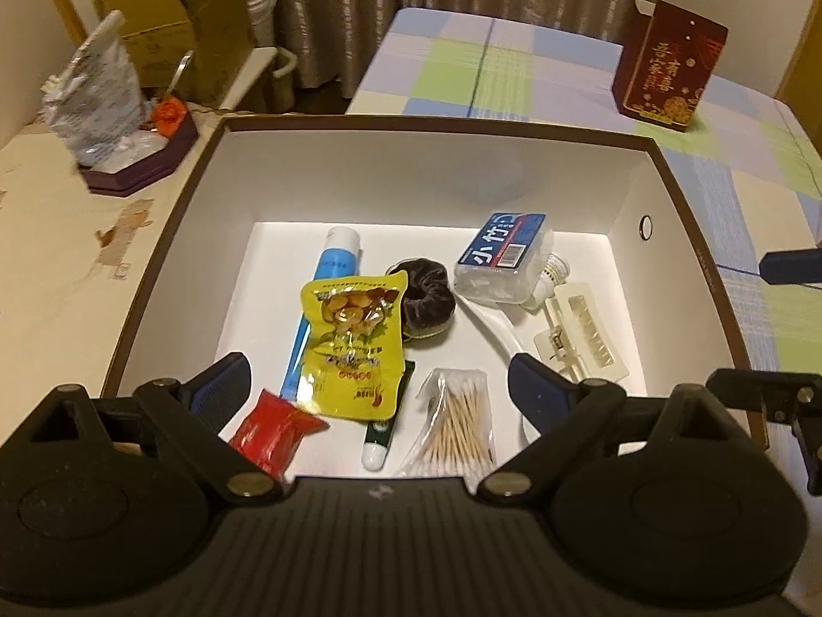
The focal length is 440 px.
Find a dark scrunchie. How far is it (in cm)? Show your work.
Location: (429, 303)
Edge pixels: (402, 301), (450, 290)
Apparent size = √((450 − 402)² + (301 − 290)²) = 49 px
Physical size ≈ 3.6 cm
Distance from the camera = focal length × physical size / apparent size = 440 × 3.6 / 49 = 32.3 cm
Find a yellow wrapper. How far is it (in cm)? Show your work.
Location: (353, 356)
Edge pixels: (349, 418), (355, 277)
Apparent size = √((355 − 349)² + (418 − 277)²) = 141 px
Physical size ≈ 10.3 cm
Distance from the camera = focal length × physical size / apparent size = 440 × 10.3 / 141 = 32.1 cm
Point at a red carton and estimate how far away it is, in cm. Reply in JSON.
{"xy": [671, 53], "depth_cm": 40.6}
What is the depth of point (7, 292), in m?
0.690
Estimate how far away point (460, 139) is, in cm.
31.7
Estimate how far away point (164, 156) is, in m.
0.843
